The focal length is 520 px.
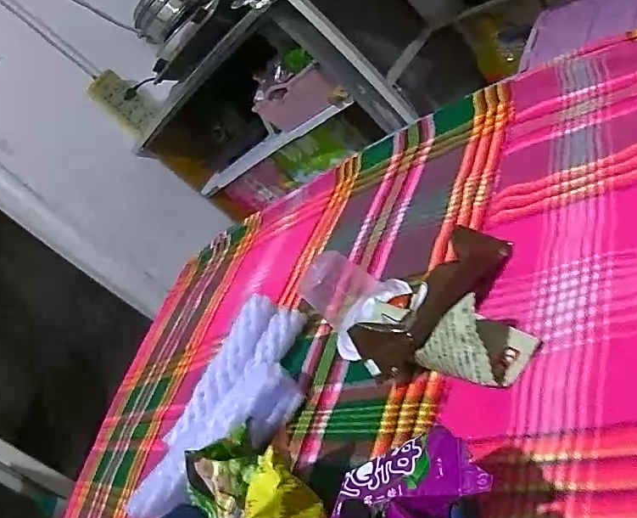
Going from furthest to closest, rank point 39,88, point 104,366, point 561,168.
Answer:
point 104,366 → point 39,88 → point 561,168

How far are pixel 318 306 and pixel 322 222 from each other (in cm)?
16.2

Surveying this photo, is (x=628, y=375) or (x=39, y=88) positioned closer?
(x=628, y=375)

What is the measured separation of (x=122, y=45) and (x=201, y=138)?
43.0cm

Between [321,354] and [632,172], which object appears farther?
[321,354]

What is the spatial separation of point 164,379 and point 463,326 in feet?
1.18

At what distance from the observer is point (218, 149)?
150.2 centimetres

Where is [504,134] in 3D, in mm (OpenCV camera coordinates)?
(105, -77, 290)

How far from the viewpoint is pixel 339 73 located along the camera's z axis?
993 mm

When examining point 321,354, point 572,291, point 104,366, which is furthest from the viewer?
point 104,366

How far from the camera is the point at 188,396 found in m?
0.39

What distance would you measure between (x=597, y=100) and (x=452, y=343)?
171mm

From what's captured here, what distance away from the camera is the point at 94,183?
54.77 inches

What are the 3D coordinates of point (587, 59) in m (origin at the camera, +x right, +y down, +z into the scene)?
(0.157, -0.135, 0.279)

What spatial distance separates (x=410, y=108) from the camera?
103.8 cm

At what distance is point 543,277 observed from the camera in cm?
19.2

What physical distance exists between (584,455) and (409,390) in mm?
88

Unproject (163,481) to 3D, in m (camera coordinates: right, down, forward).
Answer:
(-0.081, 0.105, 0.236)

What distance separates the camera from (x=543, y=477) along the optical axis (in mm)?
134

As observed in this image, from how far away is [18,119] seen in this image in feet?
4.16

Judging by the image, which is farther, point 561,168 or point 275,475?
point 561,168

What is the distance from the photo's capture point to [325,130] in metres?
1.23

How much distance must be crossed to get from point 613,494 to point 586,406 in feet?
0.10
